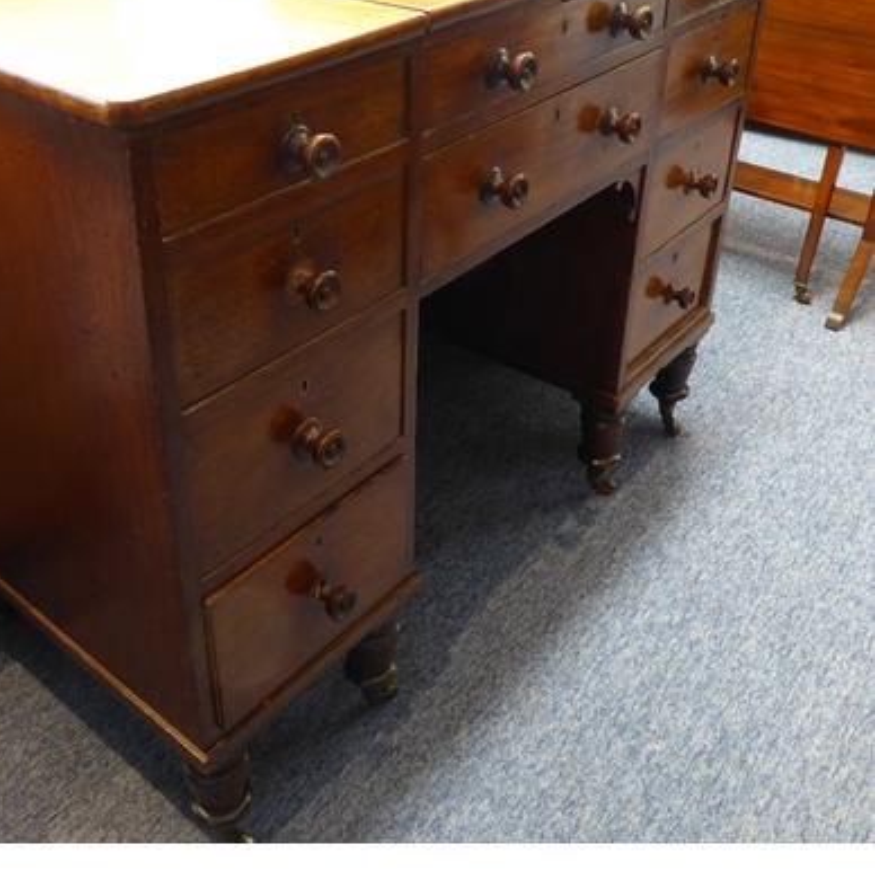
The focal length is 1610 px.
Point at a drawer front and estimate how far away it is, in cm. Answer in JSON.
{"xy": [292, 582], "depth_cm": 170.7}
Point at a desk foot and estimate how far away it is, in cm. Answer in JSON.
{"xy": [673, 386], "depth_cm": 247.7}
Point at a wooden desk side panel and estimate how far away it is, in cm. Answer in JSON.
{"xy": [25, 355], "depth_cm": 162.1}
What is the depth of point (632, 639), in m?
2.098
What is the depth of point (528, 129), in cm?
180.4
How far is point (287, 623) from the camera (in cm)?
172.3
